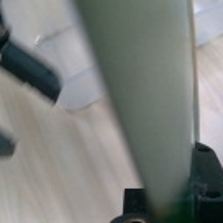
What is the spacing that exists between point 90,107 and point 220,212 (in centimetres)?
28.4

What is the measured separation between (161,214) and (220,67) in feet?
0.965

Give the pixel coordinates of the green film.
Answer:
(146, 67)

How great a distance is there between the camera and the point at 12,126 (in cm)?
35.9

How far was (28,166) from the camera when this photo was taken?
32.6 cm

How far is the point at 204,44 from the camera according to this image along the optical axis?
0.369 meters

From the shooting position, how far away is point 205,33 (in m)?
0.353

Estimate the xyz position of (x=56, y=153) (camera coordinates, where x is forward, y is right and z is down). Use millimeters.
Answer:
(328, -49, 39)

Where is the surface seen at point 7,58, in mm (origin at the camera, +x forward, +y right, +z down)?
(211, -58, -30)

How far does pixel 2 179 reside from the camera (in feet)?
1.061

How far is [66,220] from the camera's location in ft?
0.938

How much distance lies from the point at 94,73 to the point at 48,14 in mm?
132

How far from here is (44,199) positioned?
30.2cm

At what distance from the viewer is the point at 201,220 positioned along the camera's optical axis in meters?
0.072
